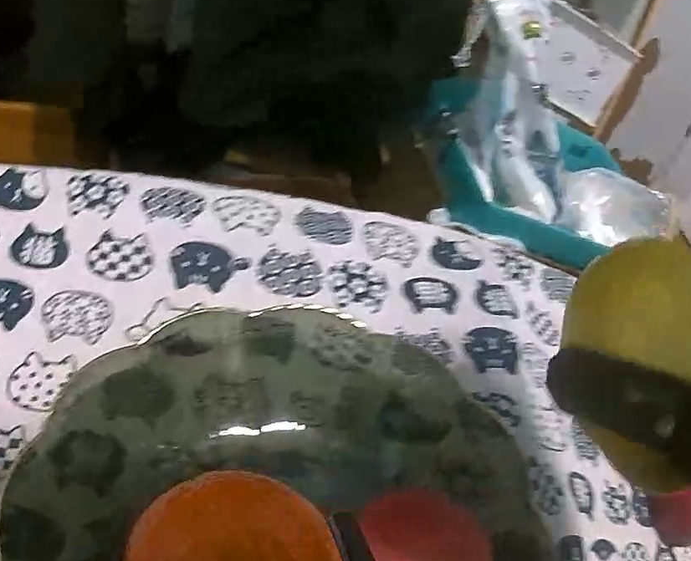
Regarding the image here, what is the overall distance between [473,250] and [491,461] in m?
0.181

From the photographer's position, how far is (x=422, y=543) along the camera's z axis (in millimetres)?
185

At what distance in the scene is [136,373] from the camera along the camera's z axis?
10.04 inches

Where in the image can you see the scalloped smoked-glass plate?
(148, 396)

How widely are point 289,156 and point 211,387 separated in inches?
24.16

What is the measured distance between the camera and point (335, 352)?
0.886ft

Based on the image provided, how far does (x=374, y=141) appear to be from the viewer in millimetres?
735

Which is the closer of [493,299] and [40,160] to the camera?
[493,299]

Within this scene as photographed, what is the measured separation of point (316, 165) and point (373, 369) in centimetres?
59.9

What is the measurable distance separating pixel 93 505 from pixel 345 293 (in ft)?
0.653

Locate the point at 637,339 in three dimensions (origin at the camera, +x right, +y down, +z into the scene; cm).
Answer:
(7.6, 1.1, 11.7)

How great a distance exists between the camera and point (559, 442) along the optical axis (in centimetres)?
30.1

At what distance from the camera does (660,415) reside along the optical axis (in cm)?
9.8

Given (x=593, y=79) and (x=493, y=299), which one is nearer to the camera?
(x=493, y=299)

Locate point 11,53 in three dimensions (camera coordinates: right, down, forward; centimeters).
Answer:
(-45.0, -36.5, 58.6)

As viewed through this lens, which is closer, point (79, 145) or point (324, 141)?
point (79, 145)

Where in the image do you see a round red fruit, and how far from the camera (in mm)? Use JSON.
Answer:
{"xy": [428, 551], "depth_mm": 182}

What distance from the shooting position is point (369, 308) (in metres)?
0.332

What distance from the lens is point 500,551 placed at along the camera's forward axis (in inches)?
8.28
